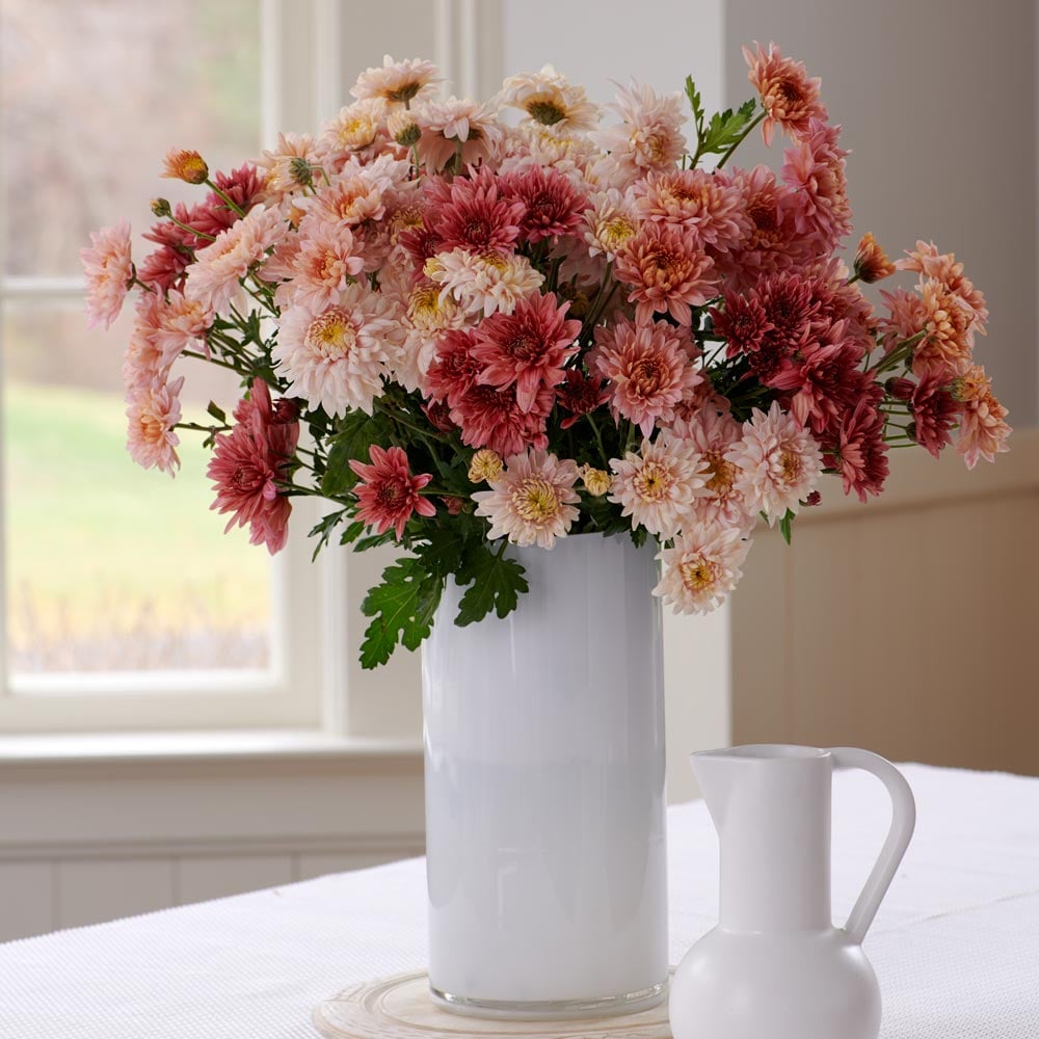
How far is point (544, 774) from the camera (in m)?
2.39
